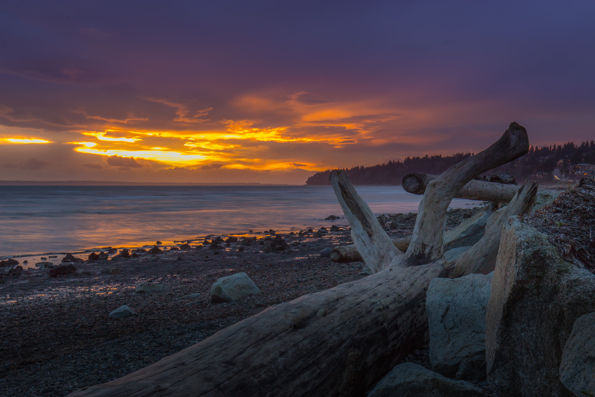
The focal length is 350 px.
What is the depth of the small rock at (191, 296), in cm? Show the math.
Edges: (182, 297), (201, 295)
Actual span ≈ 31.3 cm
Span in pixels = √((201 - 182)² + (297 - 295)²) = 19 px
Distance = focal length × actual span / span in pixels = 350 × 31.3 / 19 = 576.6 cm
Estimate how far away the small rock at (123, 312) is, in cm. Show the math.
Edges: (108, 317), (133, 310)
Actual span ≈ 34.9 cm
Span in pixels = √((133 - 108)² + (317 - 310)²) = 26 px
Distance = focal length × actual span / span in pixels = 350 × 34.9 / 26 = 469.8 cm
